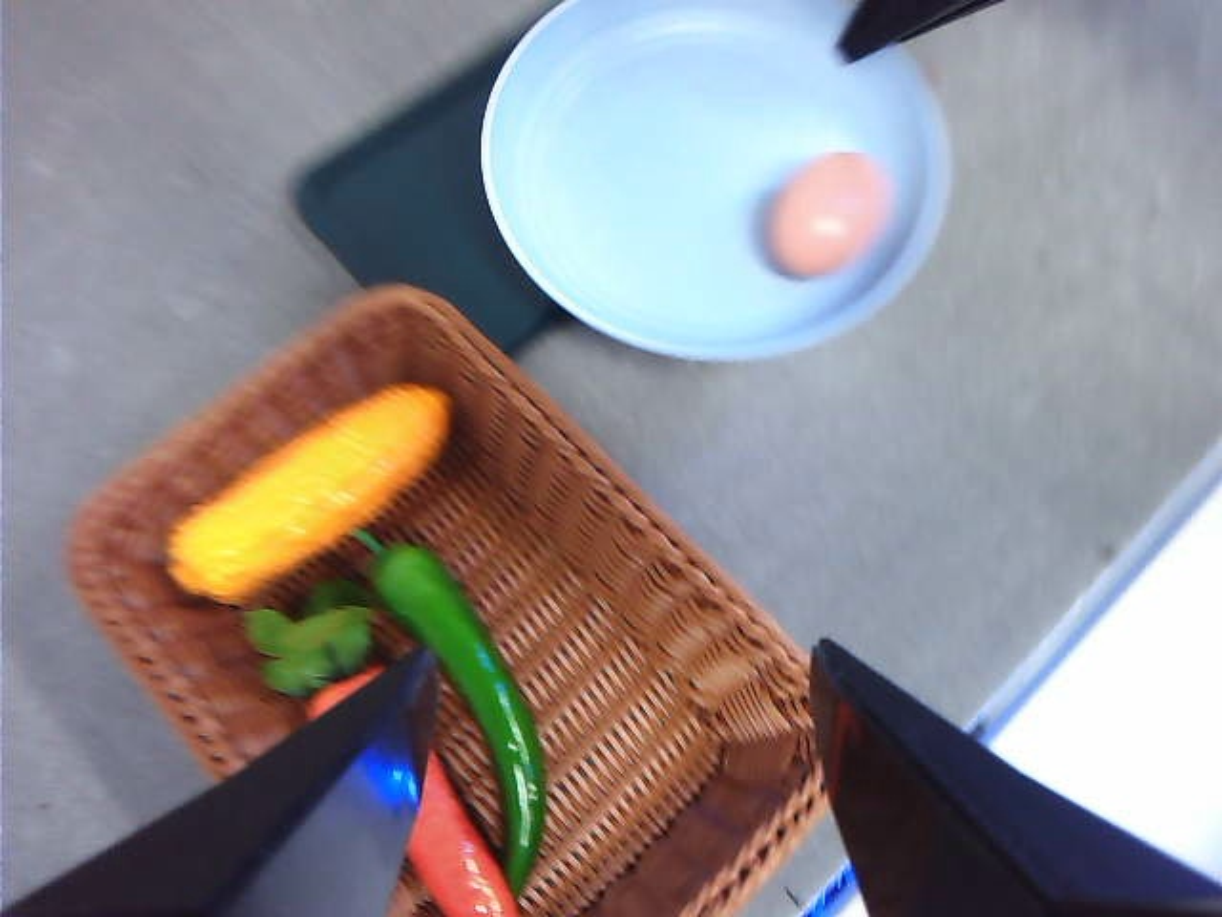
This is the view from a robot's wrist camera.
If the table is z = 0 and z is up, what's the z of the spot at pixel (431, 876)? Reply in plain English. It's 43 mm up.
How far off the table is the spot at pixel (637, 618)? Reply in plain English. Its height is 23 mm.
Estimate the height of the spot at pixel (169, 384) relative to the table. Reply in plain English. It's 0 mm up.
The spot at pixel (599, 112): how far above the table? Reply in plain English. Its height is 53 mm.
